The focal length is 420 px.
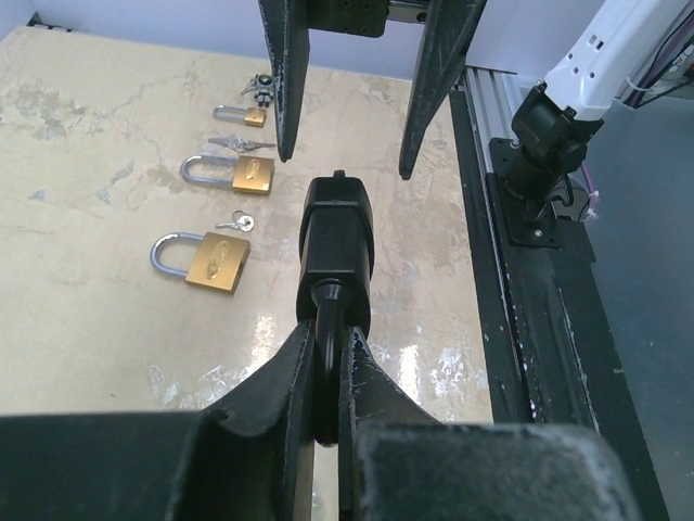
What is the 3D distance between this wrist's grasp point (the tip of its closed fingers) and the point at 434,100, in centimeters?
10.3

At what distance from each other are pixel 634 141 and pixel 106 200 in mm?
788

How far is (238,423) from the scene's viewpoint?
0.223ft

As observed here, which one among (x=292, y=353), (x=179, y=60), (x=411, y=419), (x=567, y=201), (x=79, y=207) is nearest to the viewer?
(x=411, y=419)

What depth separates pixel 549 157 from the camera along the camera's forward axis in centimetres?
48.9

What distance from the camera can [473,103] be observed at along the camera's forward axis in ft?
2.301

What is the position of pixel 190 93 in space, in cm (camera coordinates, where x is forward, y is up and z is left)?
(62.4, 25.3, 24.3)

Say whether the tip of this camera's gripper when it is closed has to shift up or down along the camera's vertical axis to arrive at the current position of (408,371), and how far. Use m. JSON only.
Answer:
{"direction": "down", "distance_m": 0.085}

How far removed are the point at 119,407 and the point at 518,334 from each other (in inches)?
15.99

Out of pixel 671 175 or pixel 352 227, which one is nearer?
pixel 352 227

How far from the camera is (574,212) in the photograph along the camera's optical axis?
1.880 ft

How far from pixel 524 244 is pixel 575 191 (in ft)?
0.445

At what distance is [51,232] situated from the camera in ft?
1.524

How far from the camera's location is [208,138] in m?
0.577

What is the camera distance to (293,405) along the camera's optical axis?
0.089 m

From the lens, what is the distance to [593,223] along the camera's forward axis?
573 millimetres

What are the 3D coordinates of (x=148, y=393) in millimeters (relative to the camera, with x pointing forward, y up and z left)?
(385, -119, 189)

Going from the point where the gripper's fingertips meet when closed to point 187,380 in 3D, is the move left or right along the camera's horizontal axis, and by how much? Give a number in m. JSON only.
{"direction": "left", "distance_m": 0.149}

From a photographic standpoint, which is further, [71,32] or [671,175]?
[71,32]

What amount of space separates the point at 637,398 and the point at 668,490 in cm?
8.4

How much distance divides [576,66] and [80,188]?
576mm

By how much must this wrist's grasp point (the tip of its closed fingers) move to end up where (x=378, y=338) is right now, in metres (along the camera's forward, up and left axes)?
(0.298, -0.054, -0.035)

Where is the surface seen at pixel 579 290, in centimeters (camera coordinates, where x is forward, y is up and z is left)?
(50.6, -3.2, -27.2)

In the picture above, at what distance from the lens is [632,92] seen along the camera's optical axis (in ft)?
2.424

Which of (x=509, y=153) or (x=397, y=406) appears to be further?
(x=509, y=153)

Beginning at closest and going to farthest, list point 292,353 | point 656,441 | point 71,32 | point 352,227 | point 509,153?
1. point 292,353
2. point 352,227
3. point 656,441
4. point 509,153
5. point 71,32

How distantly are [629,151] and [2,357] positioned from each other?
2.816 ft
